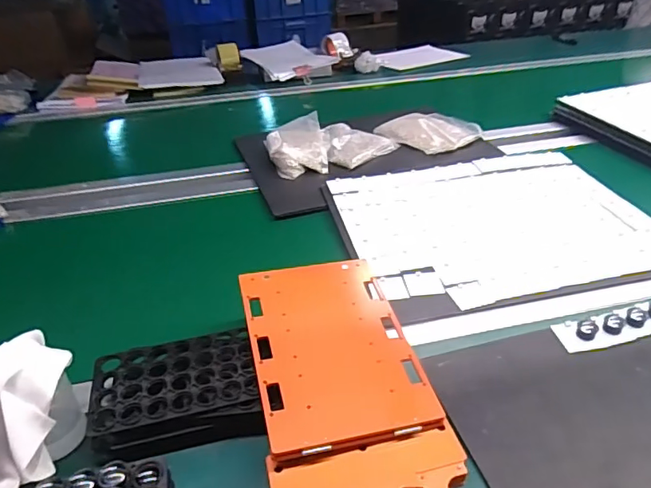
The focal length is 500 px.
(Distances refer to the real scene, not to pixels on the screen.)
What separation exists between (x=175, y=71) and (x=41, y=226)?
757 millimetres

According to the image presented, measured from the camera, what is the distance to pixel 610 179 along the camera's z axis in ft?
3.936

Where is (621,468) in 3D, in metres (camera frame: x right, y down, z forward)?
(0.273, 0.208, 0.465)

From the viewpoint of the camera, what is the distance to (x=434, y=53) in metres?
1.652

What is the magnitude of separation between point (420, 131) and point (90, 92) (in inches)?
34.94

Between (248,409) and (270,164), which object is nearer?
(248,409)

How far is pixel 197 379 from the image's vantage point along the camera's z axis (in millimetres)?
508

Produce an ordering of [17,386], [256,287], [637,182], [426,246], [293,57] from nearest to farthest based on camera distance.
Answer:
1. [17,386]
2. [256,287]
3. [426,246]
4. [637,182]
5. [293,57]

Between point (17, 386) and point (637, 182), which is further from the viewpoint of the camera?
point (637, 182)

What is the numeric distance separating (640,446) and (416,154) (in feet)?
2.112

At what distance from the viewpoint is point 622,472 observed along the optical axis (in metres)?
0.462

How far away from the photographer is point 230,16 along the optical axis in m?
2.459

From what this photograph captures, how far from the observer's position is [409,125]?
1.051m

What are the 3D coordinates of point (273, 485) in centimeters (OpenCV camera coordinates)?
(-4.4, 20.2, 42.3)

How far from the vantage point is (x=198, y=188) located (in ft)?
3.137

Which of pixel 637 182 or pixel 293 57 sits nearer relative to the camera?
pixel 637 182

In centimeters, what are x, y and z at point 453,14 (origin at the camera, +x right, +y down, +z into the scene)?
(65.7, -117.6, 258.3)

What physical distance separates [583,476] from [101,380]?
18.88 inches

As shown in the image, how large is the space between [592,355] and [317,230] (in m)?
0.450

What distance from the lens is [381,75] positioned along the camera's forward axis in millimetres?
1527

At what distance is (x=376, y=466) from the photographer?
43.5cm

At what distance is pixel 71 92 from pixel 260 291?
107.1 centimetres

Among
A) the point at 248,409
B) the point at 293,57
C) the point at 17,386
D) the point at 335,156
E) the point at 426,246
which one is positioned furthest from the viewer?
the point at 293,57
